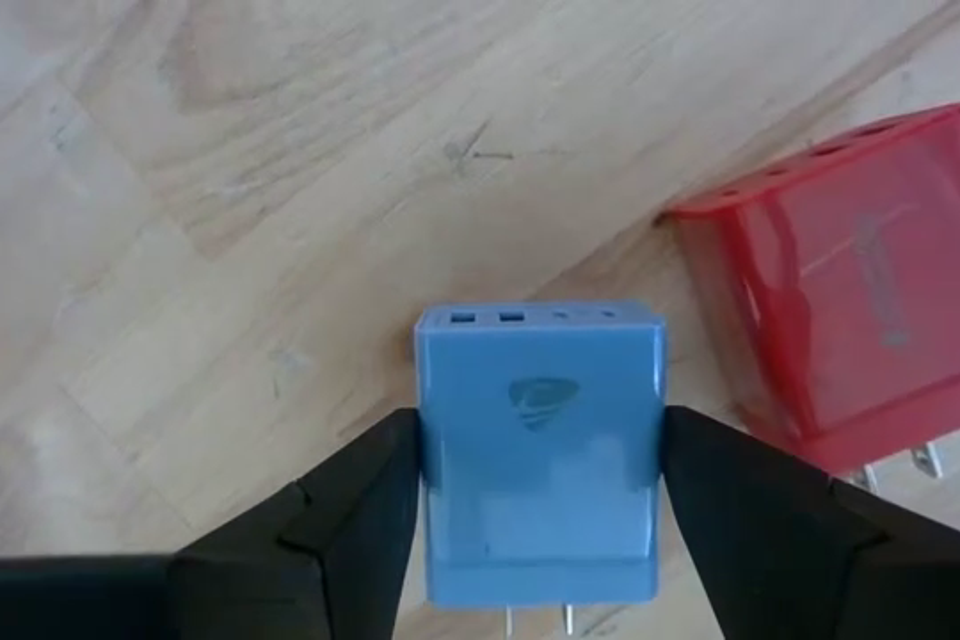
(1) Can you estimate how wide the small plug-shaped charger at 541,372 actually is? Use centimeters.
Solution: 4.1
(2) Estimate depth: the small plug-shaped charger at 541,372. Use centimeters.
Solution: 9.8
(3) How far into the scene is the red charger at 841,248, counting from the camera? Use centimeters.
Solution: 9.5
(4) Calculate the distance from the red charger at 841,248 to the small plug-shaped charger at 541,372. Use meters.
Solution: 0.054
